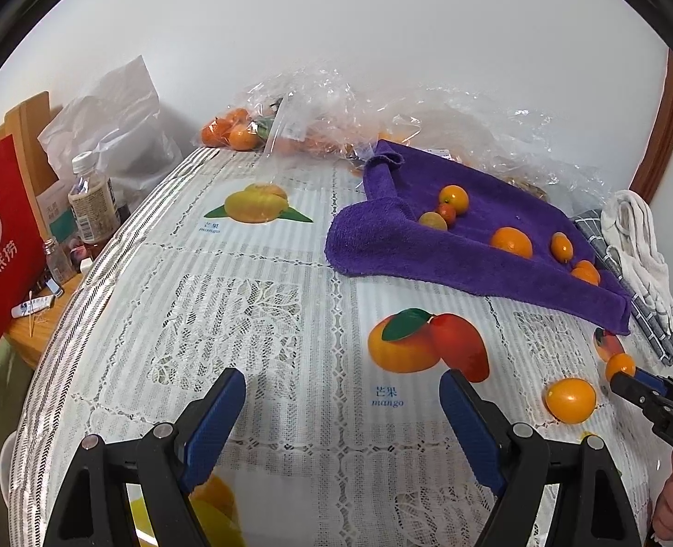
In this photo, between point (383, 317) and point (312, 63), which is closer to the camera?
point (383, 317)

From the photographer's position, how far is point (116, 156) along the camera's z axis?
11.30 inches

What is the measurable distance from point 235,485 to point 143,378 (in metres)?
0.07

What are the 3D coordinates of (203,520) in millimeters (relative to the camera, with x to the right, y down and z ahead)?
(-52, 93, 69)

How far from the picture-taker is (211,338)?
0.14 metres

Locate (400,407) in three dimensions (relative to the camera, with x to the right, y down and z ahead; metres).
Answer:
(0.032, 0.067, 0.129)

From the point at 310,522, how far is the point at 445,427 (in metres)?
0.08

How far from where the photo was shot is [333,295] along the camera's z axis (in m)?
0.18

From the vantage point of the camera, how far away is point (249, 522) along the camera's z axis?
0.08m

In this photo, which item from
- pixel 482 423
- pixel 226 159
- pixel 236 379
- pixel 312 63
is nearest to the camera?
pixel 482 423

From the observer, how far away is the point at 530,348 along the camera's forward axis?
0.17m

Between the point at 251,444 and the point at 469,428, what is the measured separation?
88 mm

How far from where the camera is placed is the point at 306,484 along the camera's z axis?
95 millimetres

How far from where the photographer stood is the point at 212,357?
130 millimetres

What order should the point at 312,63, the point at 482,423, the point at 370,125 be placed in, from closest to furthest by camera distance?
the point at 482,423 → the point at 370,125 → the point at 312,63

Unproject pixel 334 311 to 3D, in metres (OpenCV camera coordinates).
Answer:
(-0.001, 0.022, 0.168)

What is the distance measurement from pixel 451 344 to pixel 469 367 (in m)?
0.02

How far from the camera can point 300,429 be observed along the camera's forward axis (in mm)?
113

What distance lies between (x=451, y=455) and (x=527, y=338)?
12.2cm

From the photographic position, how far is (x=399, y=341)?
0.524ft

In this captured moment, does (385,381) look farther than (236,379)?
Yes

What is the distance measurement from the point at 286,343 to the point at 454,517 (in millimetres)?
124

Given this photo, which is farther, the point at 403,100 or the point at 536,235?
the point at 403,100
